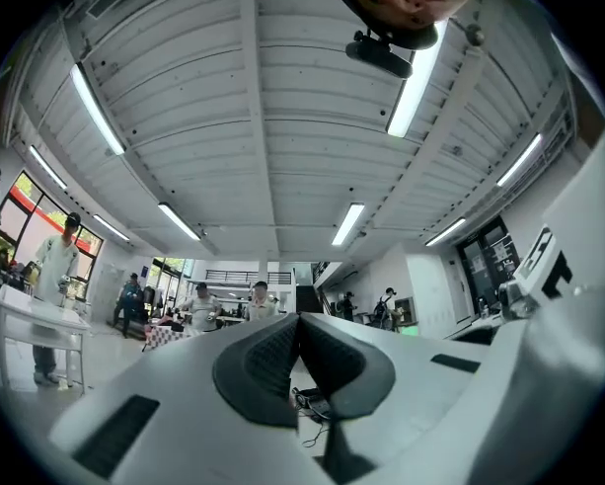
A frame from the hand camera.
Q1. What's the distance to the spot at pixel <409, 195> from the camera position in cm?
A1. Around 228 cm

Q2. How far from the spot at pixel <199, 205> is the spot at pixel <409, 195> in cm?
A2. Around 382 cm

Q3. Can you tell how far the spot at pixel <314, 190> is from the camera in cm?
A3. Around 223 cm

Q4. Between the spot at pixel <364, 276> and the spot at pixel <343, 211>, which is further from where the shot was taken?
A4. The spot at pixel <364, 276>

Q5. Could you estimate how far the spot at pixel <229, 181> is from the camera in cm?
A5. Around 198 cm

